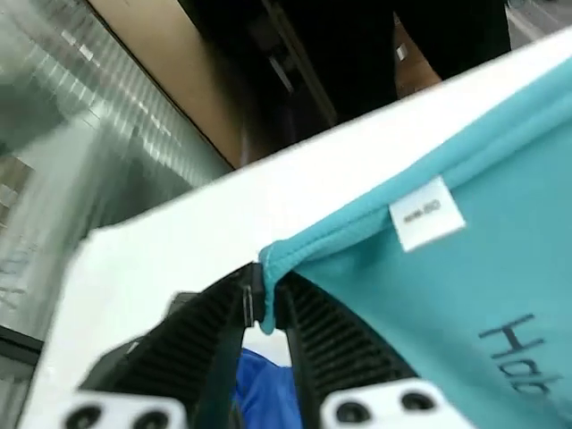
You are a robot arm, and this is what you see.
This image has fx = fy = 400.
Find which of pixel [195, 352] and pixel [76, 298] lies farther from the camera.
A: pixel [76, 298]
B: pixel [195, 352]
A
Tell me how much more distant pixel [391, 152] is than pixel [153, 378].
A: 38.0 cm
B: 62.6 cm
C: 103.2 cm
A
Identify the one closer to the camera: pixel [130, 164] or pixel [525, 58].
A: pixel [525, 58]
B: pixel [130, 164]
A
